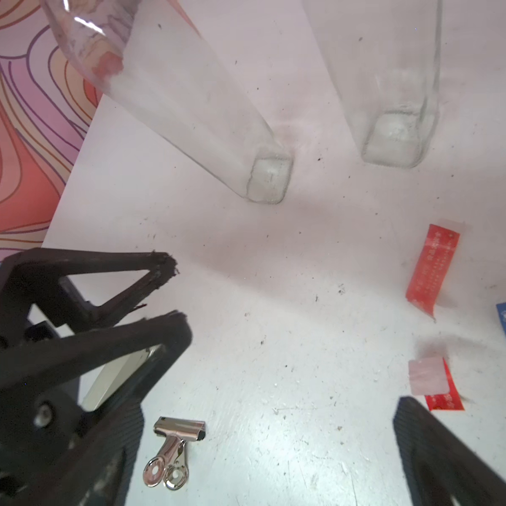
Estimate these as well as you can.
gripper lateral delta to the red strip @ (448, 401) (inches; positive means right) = 4.8
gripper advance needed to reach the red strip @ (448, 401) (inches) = 2.7
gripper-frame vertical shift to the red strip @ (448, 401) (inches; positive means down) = 3.3
